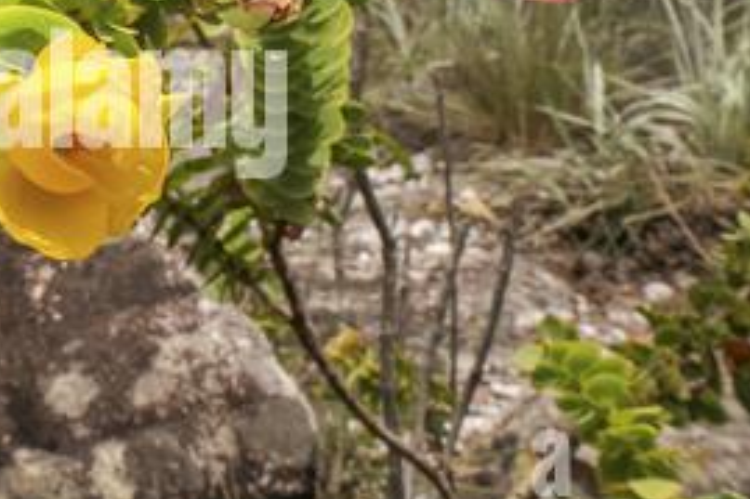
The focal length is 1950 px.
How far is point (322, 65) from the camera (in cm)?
76.2
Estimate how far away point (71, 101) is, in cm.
50.1
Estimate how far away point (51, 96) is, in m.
0.50
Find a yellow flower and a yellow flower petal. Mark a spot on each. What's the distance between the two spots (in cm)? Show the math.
Yellow flower: pixel (71, 146), depth ≈ 51.6 cm
Yellow flower petal: pixel (40, 210), depth ≈ 52.3 cm
Offset in the image plane ≈ 1.9 cm
Depth offset = 52.3 - 51.6 = 0.7 cm
Total distance = √(offset in the image plane² + depth offset²) = √(1.9² + 0.7²) = 2.0 cm
